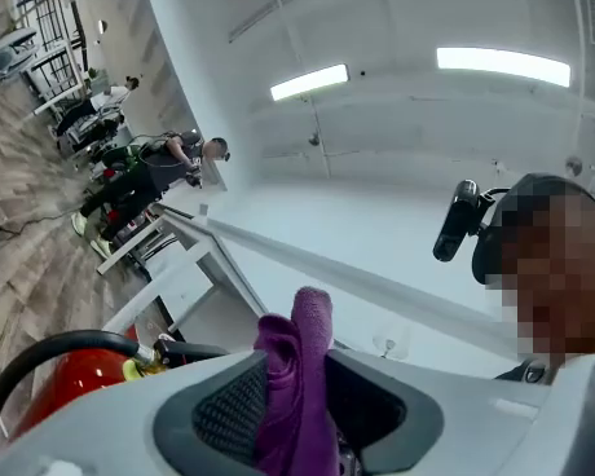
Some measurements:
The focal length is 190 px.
### Give me the depth of the spot at (329, 233). Round it.
About 2.0m from the camera.

### Has the spot at (272, 100) got more than 6.5m of space between it and the camera?
no

### What distance separates the spot at (366, 127) from the camera? Round it.
Its depth is about 2.4m.

### In this picture, how far from the camera is the spot at (463, 155)? Round it.
The camera is 1.8m from the spot at (463, 155).

### Of the two, the spot at (321, 104) and the spot at (203, 286), which is closest to the camera?
The spot at (203, 286).

### What's the range from the camera to the spot at (445, 192)? Round it.
It's about 2.0m away.

